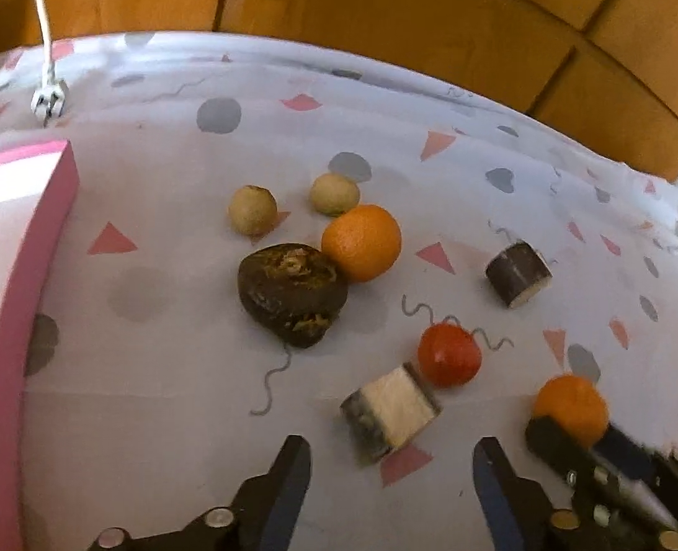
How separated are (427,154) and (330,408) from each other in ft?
0.695

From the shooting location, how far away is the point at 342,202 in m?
0.212

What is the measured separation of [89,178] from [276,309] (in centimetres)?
15.1

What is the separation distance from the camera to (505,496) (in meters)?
0.073

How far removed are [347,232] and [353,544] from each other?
12.8 centimetres

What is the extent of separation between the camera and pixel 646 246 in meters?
0.367

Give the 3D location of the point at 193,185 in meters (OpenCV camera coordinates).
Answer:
(-0.083, -0.053, 0.203)

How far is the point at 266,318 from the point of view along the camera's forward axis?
0.147 m

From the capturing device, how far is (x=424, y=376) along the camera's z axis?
0.163 metres

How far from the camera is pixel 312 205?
217 mm

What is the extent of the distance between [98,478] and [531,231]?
317 mm

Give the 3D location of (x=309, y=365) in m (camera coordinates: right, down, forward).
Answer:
(-0.012, 0.037, 0.153)

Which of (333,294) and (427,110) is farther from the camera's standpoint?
(427,110)

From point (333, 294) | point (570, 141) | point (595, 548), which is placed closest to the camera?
point (595, 548)

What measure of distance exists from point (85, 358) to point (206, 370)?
5.2 cm

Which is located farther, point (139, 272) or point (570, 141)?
point (570, 141)

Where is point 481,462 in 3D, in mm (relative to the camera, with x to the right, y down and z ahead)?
(41, 53, 95)

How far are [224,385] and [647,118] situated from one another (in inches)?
24.96

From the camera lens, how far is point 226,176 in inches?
8.45

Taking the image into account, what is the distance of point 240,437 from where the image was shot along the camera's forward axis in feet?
0.411

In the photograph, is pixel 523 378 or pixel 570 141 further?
pixel 570 141

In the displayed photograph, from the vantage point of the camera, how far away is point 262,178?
22.3 centimetres

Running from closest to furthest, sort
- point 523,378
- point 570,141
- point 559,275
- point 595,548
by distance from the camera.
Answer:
point 595,548
point 523,378
point 559,275
point 570,141
